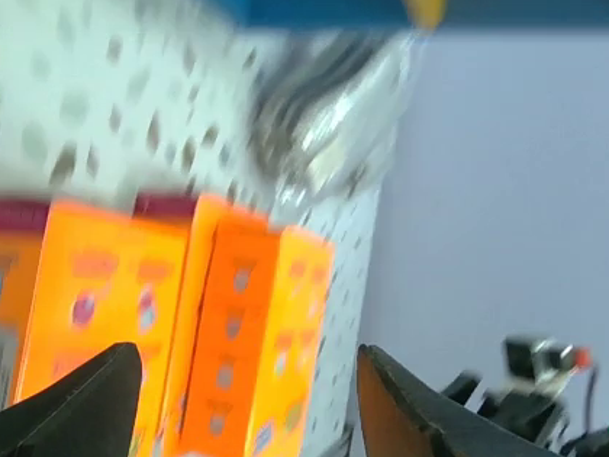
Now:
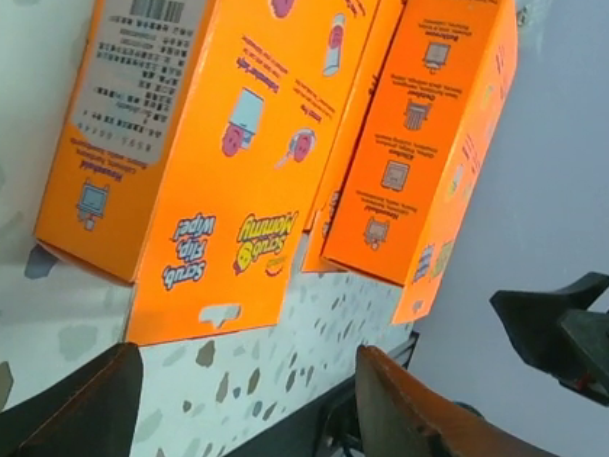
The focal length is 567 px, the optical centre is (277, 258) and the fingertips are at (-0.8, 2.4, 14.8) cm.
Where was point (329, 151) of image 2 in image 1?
[165, 375]
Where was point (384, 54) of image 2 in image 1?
[203, 284]
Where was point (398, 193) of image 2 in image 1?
[228, 390]
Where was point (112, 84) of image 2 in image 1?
out of view
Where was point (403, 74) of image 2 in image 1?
[219, 299]
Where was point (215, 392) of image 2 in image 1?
out of view
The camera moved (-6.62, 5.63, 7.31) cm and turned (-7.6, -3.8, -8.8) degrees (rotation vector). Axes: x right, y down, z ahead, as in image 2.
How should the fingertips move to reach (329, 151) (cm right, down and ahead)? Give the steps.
Match in image 1: (165, 375)
Lens distortion: small
Without the rotation = (165, 375) rotated by (7.6, 3.8, 8.8) degrees = (195, 283)
Parallax in x = 195 − 329 = -134 px
Pixels from centre = 195 − 277 = -82 px
Depth = (focal length × move right − pixels from centre × move ahead) / parallax = (567 × (-6.62) − (-82) × 7.31) / (-134) = (-3753.54 − (-599.42)) / (-134) = -3154.12 / (-134) = 23.5 cm
Right of the camera = (x − centre x) × depth / focal length = (329 − 277) × 23.5 / 567 = 2.2 cm
Down from the camera = (y − centre y) × depth / focal length = (151 − 258) × 23.5 / 567 = -4.4 cm
From the fingertips = (right, down, depth) − fingertips = (2.2, -4.4, 23.5) − (-0.8, 2.4, 14.8) = (3.0, -6.8, 8.7) cm
Between the fingers? no
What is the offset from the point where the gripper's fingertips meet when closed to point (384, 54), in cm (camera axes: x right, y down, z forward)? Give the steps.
Match in image 1: (203, 284)
Lens distortion: small
Without the rotation = (203, 284) rotated by (7.6, 3.8, 8.8) degrees = (243, 200)
Parallax in y = 200 − 54 = 146 px
Pixels from centre = 200 − 258 = -58 px
Depth = (focal length × move down − pixels from centre × move ahead) / parallax = (567 × 5.63 − (-58) × 7.31) / 146 = (3192.21 − (-423.98)) / 146 = 3616.19 / 146 = 24.8 cm
Right of the camera = (x − centre x) × depth / focal length = (384 − 277) × 24.8 / 567 = 4.7 cm
Down from the camera = (y − centre y) × depth / focal length = (54 − 258) × 24.8 / 567 = -8.9 cm
From the fingertips = (right, down, depth) − fingertips = (4.7, -8.9, 24.8) − (-0.8, 2.4, 14.8) = (5.5, -11.3, 10.0) cm
Between the fingers? no
